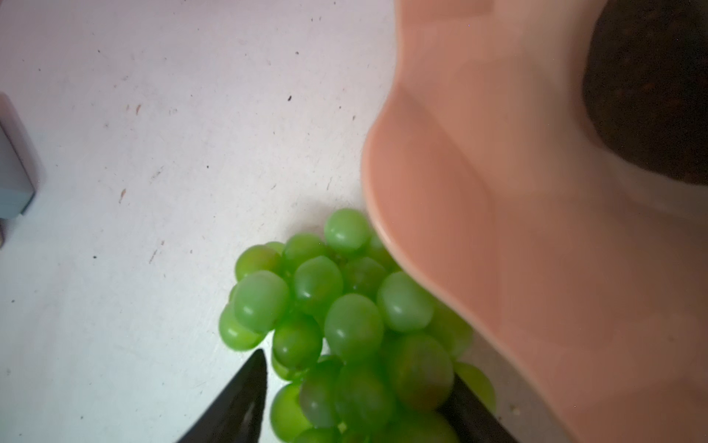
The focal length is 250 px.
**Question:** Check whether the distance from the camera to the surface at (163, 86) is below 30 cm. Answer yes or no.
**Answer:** Yes.

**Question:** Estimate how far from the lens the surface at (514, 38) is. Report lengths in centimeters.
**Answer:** 9.8 cm.

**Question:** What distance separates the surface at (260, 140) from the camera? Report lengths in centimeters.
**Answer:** 15.2 cm.

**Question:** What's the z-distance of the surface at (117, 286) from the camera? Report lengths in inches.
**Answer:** 6.8 in.

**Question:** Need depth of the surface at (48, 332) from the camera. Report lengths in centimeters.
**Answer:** 18.9 cm.

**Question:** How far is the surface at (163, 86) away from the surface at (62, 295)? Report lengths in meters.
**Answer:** 0.168 m.

